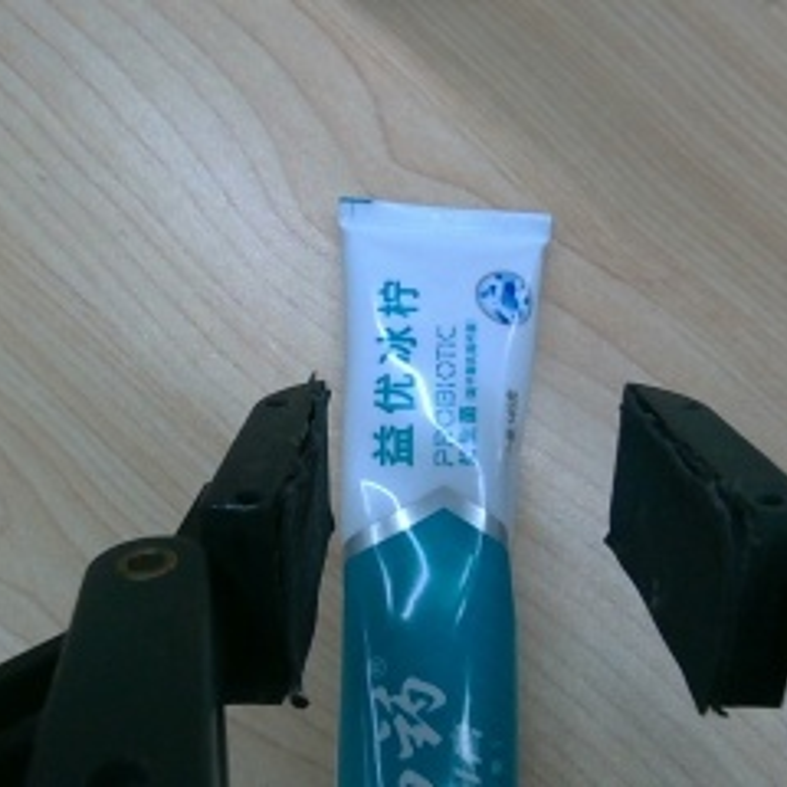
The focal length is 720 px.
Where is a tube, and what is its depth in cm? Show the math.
Pixel: (431, 427)
Edges: (342, 491), (509, 491)
Size in the image = 509 - 342 = 167 px
True size: about 3.2 cm
Depth = focal length * true size / size in the image = 720 * 3.2 / 167 = 13.8 cm
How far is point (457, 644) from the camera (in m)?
0.125
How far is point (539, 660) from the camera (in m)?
0.146
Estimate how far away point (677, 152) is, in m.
0.167
